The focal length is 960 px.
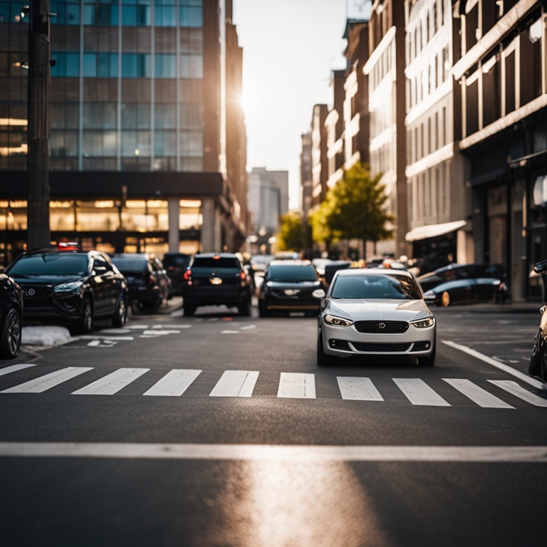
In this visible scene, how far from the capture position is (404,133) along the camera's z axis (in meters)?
69.6

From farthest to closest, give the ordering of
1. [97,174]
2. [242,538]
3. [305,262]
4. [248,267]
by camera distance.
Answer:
[97,174] → [248,267] → [305,262] → [242,538]

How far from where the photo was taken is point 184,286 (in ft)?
93.1

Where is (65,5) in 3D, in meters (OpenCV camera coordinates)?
(-14.39, -18.58, 66.31)

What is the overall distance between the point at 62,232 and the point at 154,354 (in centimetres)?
5435

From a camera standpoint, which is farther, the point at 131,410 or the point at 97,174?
the point at 97,174

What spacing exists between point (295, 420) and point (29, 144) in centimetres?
1356

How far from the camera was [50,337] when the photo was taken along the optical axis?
58.2 ft

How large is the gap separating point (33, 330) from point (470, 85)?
33.4 metres

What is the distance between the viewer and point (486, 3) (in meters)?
43.1

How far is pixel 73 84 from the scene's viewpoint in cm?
6738

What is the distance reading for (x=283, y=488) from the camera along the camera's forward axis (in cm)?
611

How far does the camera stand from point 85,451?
7.21 meters

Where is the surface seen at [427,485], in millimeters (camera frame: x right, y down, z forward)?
(1012, 1390, 6277)

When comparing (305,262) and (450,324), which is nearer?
(450,324)

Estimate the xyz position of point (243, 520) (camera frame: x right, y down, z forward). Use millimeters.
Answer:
(-170, 1386, 5375)

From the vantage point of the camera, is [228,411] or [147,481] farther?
[228,411]

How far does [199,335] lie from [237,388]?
9.24 meters

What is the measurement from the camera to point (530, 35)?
36.4 metres

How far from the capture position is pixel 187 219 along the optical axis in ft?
224

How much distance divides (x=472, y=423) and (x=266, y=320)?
58.7 feet

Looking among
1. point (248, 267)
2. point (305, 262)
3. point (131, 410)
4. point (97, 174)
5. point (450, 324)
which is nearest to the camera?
point (131, 410)

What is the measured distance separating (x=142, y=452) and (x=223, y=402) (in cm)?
286
